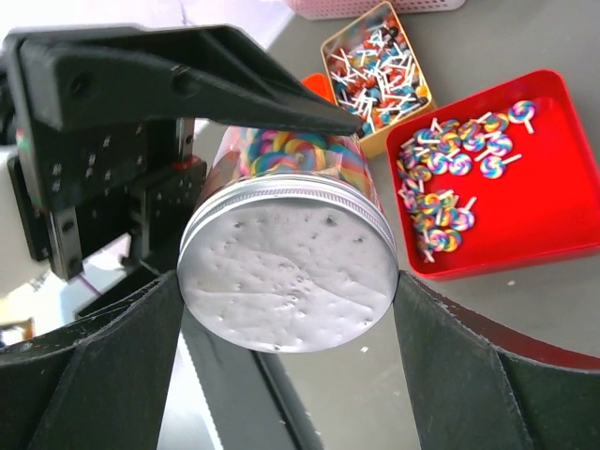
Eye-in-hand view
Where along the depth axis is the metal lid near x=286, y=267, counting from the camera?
0.135 m.
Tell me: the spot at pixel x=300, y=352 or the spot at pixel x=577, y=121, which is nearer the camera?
The spot at pixel x=300, y=352.
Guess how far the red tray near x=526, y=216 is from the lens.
0.392 m.
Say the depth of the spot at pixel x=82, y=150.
0.129 m.
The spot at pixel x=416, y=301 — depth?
0.121 m.
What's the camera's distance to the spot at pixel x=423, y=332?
0.114 m.
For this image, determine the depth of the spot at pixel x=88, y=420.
0.080 m.
